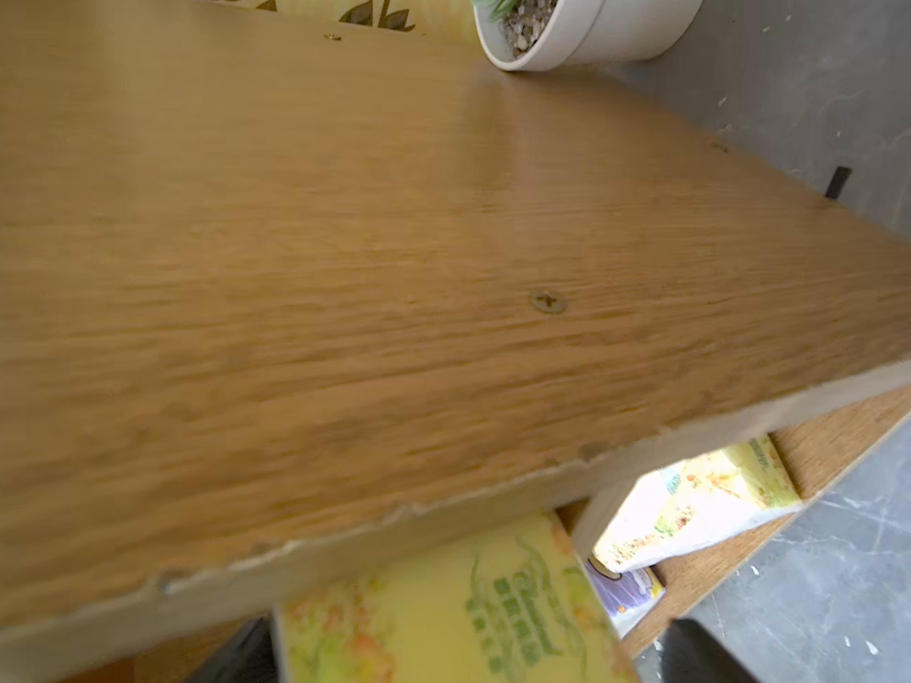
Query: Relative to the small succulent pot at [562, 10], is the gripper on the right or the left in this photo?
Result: Left.
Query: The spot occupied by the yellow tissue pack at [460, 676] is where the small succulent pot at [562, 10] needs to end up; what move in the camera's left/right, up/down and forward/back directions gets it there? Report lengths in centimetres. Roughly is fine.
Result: Left: 4 centimetres, then down: 18 centimetres, then back: 13 centimetres.
